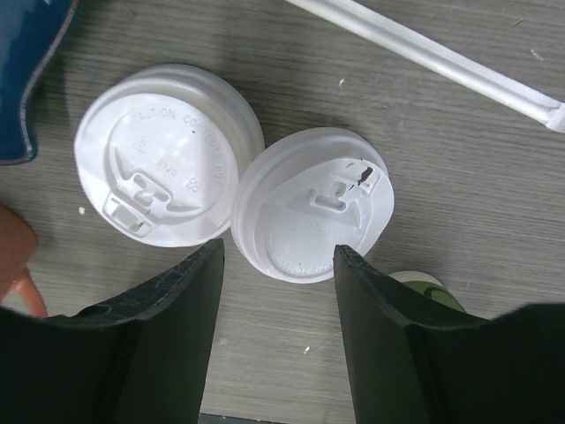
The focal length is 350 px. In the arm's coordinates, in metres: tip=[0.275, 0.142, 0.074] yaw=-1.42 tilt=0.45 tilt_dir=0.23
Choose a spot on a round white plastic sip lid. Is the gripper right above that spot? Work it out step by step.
Round white plastic sip lid: pixel (314, 193)
Where the gripper would land: (280, 225)
Error right in the image ≈ 0.017 m
Error up in the image ≈ 0.016 m
Image right, in the arm's axes = (cos(yaw), sin(yaw)) = (cos(-1.42), sin(-1.42)) = (0.150, -0.989)
Image up, in the arm's axes = (-sin(yaw), cos(yaw)) = (0.989, 0.150)
Move = error right · image right + error up · image up = 0.017 · (0.150, -0.989) + 0.016 · (0.989, 0.150) = (0.018, -0.014) m
Goal = tip + move = (0.275, 0.142) + (0.018, -0.014) = (0.293, 0.128) m
Distance to move = √(0.018² + (-0.014)²) = 0.023 m
Lined up (within 0.02 m)? 0.023 ≥ 0.02, so no
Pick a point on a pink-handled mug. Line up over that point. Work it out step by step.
Pink-handled mug: pixel (18, 238)
Where the gripper would land: (280, 225)
Error right in the image ≈ -0.159 m
Error up in the image ≈ -0.023 m
Image right, in the arm's axes = (cos(yaw), sin(yaw)) = (cos(-1.42), sin(-1.42)) = (0.150, -0.989)
Image up, in the arm's axes = (-sin(yaw), cos(yaw)) = (0.989, 0.150)
Move = error right · image right + error up · image up = -0.159 · (0.150, -0.989) + (-0.023) · (0.989, 0.150) = (-0.047, 0.154) m
Goal = tip + move = (0.275, 0.142) + (-0.047, 0.154) = (0.228, 0.296) m
Distance to move = √((-0.047)² + 0.154²) = 0.161 m
Lined up already (within 0.02 m)? 0.161 ≥ 0.02, so no
